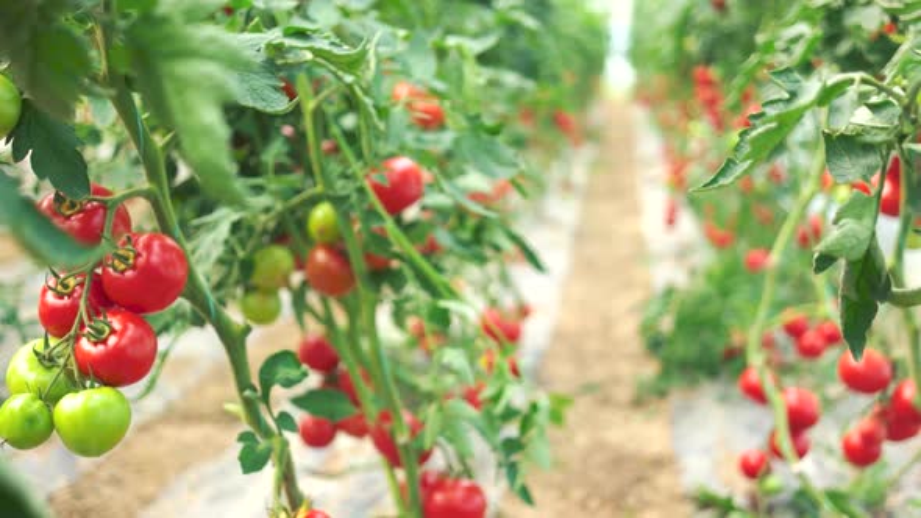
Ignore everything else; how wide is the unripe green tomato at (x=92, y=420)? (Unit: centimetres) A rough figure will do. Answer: 5 cm
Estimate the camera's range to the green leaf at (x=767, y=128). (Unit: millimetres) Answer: 782 mm
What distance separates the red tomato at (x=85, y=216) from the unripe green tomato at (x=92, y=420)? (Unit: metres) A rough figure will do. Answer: 0.15 m
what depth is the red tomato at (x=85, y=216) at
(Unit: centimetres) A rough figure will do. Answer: 81 cm
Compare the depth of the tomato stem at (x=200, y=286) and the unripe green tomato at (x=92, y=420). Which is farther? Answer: the tomato stem
